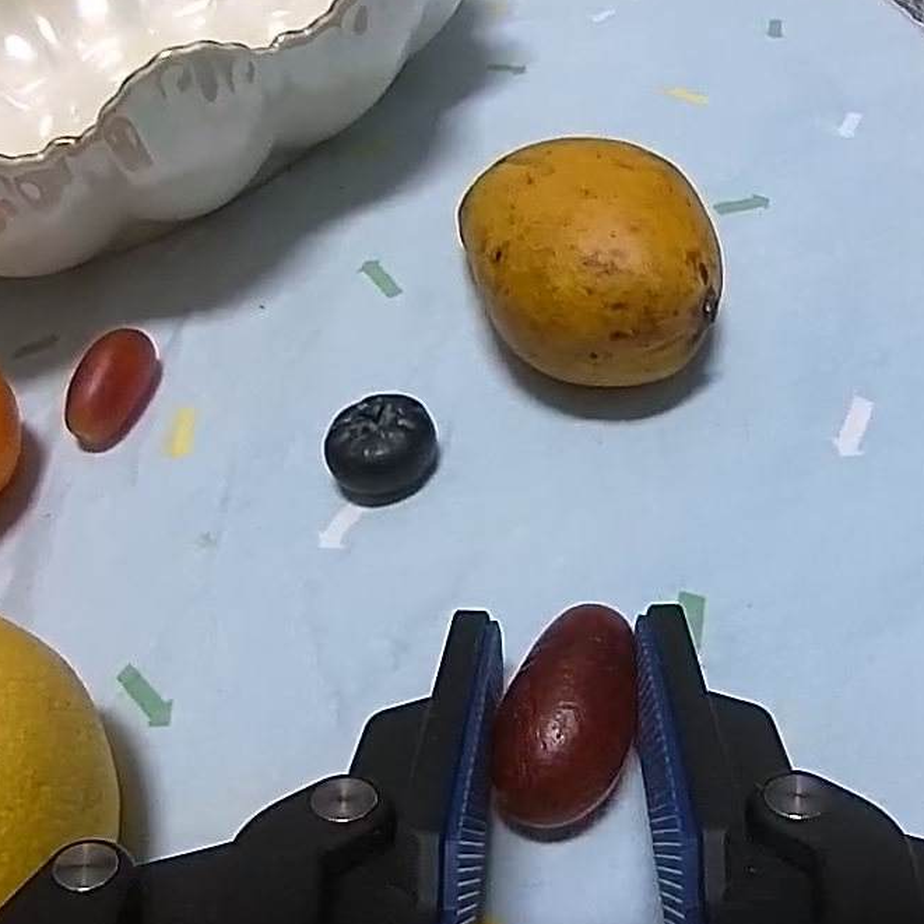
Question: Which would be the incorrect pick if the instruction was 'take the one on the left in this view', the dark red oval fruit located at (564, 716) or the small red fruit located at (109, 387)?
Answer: The dark red oval fruit

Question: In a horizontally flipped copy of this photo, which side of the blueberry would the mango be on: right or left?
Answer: Left

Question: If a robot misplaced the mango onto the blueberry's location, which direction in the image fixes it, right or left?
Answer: Right

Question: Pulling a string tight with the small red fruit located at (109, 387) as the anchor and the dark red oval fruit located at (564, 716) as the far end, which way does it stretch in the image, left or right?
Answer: Right

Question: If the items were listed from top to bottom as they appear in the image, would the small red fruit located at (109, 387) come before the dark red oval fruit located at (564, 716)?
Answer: Yes

